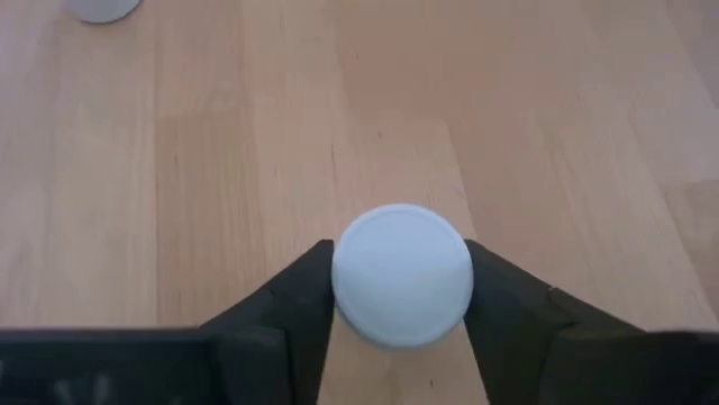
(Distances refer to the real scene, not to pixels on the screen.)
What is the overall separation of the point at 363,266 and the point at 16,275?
0.161m

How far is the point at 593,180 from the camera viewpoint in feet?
0.564

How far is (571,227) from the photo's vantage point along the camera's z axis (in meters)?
0.165

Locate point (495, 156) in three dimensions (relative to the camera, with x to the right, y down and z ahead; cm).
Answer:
(6.6, -2.2, 17.4)

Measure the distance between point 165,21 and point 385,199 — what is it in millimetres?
151

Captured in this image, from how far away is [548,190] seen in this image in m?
0.170

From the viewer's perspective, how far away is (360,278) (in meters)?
0.086

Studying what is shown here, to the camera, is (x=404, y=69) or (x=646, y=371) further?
(x=404, y=69)

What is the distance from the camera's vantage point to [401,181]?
0.169 metres

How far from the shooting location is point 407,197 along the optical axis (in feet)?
0.548

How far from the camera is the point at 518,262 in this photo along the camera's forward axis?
0.525ft

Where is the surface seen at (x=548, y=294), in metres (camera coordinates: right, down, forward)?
(0.037, 0.018, 0.070)

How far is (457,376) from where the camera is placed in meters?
0.146

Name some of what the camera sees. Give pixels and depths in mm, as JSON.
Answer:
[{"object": "sixth bottle", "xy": [401, 273], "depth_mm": 86}]

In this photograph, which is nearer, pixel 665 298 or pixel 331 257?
pixel 331 257

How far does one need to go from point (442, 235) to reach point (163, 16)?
0.639 ft

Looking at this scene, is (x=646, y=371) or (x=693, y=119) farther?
(x=693, y=119)

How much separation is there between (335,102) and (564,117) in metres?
0.115
